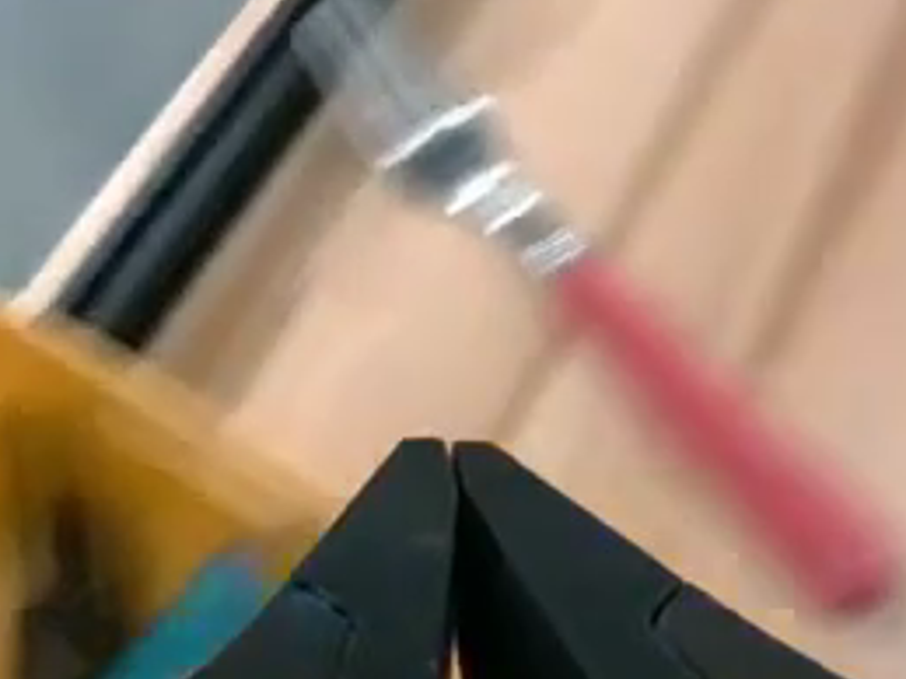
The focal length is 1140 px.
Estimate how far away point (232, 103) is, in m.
0.307
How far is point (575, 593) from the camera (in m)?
0.073
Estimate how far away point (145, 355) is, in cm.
29.4
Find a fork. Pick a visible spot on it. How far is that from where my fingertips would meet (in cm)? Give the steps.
Where the fingertips would meet: pixel (459, 495), depth ~ 11.0 cm
Fork: pixel (421, 127), depth ~ 30.3 cm
Ahead = object depth - fingertip depth = 30.3 - 11.0 = 19.3 cm
Right of the fingertips ~ 0.8 cm
Down from the fingertips ~ -6.4 cm
Distance = sqrt(ahead**2 + right**2 + down**2) = sqrt(19.3**2 + 0.8**2 + (-6.4)**2) = 20.3 cm
